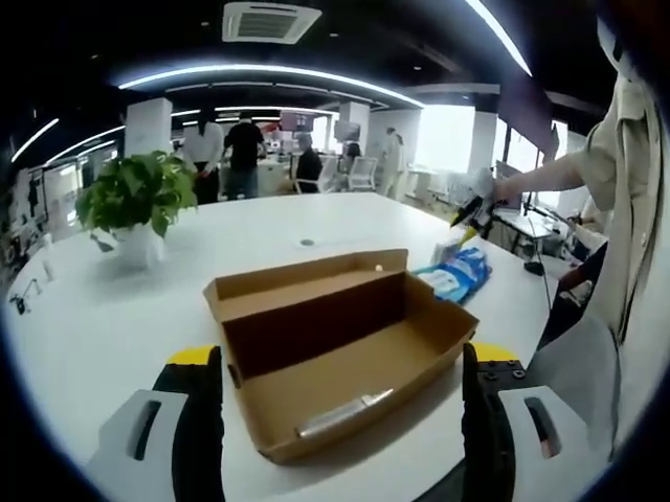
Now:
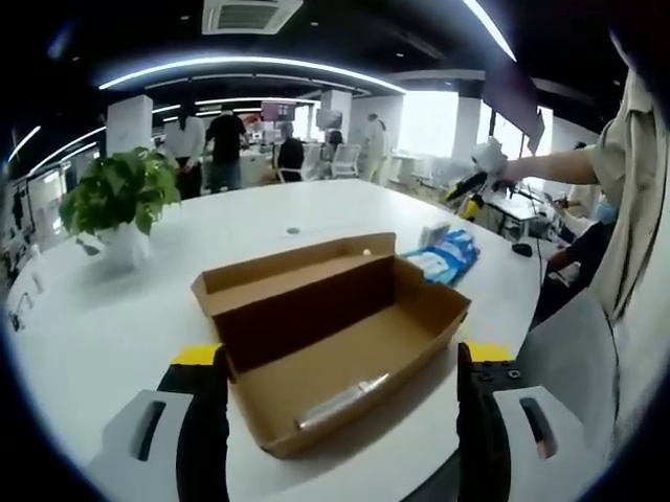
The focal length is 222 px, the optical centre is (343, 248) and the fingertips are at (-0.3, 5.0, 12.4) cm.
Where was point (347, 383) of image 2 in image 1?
[351, 396]
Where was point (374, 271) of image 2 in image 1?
[385, 287]
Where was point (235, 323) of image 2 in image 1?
[244, 330]
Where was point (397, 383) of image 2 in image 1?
[400, 398]
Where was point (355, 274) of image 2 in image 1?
[366, 289]
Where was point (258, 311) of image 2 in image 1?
[268, 320]
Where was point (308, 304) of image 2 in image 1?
[318, 317]
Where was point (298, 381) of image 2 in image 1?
[303, 390]
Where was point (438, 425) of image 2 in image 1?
[440, 440]
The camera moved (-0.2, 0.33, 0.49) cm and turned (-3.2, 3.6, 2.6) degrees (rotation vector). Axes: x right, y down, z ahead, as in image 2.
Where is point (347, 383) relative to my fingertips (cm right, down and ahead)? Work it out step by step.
In image 1: (351, 396)
Lens distortion: too large to triangulate
Estimated depth ≈ 23.7 cm
Right of the camera ≈ 0.6 cm
Down from the camera ≈ 16.6 cm
From the fingertips = (right, down, depth) − fingertips = (0.6, 16.6, 23.7) − (-0.3, 5.0, 12.4) = (0.9, 11.6, 11.3) cm
Would closing now pinch that exact spot? no
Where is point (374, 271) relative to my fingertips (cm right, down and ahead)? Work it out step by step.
In image 1: (385, 287)
Lens distortion: small
With the camera's turn undone = (385, 287) rotated by (3.2, -3.6, -2.6) degrees = (372, 272)
Disparity in x = 372 − 374 = -2 px, too small to triangulate
Estimated depth ≈ 34.2 cm
Right of the camera = (x − centre x) × depth ÷ focal length = (374 − 343) × 34.2 ÷ 222 = 4.8 cm
Down from the camera = (y − centre y) × depth ÷ focal length = (271 − 248) × 34.2 ÷ 222 = 3.5 cm
From the fingertips = (right, down, depth) − fingertips = (4.8, 3.5, 34.2) − (-0.3, 5.0, 12.4) = (5.1, -1.5, 21.8) cm
Would closing now pinch that exact spot? no
